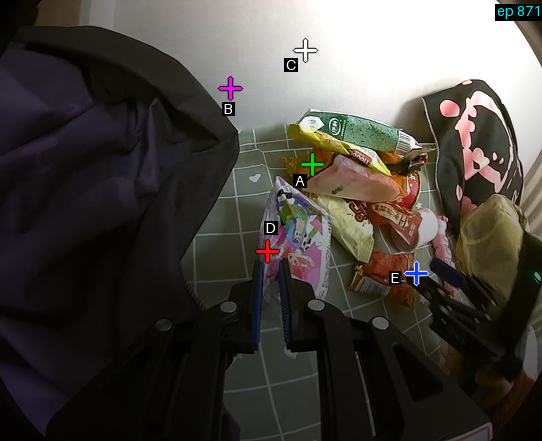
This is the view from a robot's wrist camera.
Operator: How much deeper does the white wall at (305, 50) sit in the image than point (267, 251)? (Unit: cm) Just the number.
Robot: 6.5
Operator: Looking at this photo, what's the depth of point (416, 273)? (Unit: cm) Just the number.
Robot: 16.1
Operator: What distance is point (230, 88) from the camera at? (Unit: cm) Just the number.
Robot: 24.0
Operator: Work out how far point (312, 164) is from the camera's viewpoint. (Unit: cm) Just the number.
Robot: 22.0
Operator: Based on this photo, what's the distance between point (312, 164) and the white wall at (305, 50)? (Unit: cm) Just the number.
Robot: 16.2
